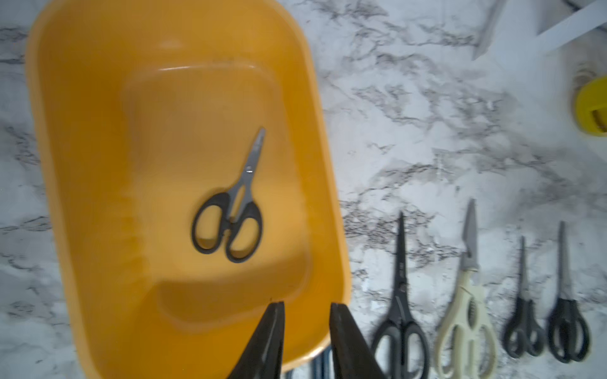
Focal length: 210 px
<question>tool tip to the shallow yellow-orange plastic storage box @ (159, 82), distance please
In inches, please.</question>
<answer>8.3 inches.</answer>
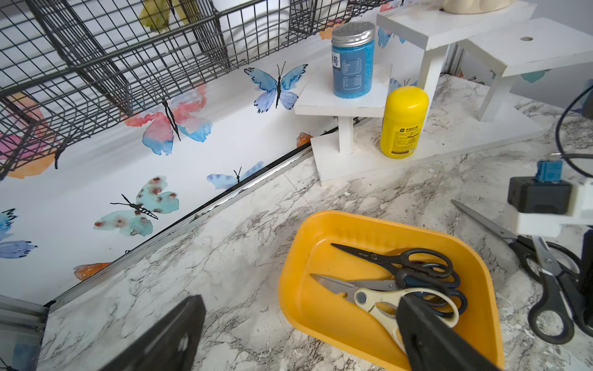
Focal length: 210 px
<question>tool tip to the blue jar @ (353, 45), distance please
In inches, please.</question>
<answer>12.8 inches.</answer>
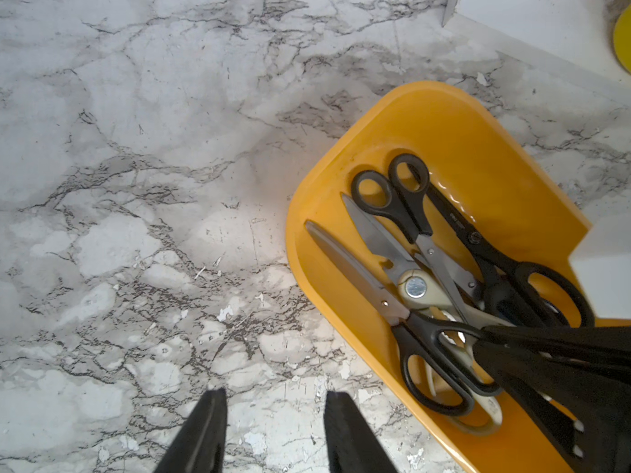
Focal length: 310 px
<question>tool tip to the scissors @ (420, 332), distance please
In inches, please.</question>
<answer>6.4 inches.</answer>
